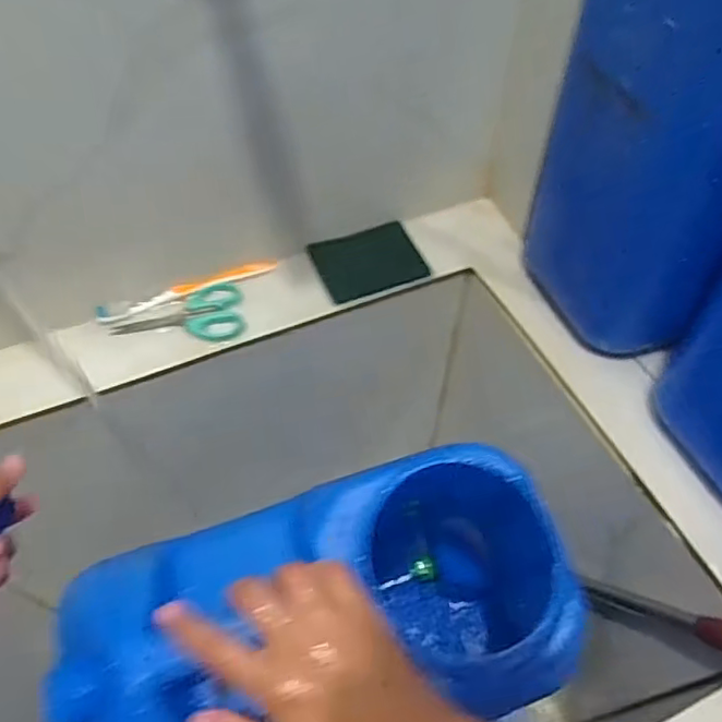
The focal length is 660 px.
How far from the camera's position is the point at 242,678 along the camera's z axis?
0.34m

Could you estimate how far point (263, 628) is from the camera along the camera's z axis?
352mm

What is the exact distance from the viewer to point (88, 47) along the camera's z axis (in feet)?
1.55

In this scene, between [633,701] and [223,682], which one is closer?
[223,682]

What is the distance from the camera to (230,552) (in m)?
0.43

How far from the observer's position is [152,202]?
561 millimetres

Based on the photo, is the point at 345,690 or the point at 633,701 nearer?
the point at 345,690

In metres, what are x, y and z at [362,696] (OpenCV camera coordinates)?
(0.001, 0.172, 0.335)

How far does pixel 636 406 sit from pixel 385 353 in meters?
0.27

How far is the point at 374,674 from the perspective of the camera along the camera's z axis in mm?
341

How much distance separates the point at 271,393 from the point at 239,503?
0.12 meters

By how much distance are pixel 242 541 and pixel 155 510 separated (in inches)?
9.50

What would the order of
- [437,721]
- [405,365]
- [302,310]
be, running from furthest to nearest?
[405,365] → [302,310] → [437,721]

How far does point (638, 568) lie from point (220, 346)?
426 millimetres

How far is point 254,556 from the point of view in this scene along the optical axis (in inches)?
16.51

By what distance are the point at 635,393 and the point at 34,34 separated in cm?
54.4

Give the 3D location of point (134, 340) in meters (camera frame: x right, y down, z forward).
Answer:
(-0.210, -0.019, 0.607)

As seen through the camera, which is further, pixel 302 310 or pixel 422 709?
pixel 302 310

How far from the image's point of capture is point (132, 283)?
0.61 meters

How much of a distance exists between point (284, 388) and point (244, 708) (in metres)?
0.37

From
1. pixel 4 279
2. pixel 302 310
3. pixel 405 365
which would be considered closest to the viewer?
pixel 4 279

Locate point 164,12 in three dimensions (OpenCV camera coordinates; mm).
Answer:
(-139, -246, 464)

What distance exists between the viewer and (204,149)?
21.41 inches
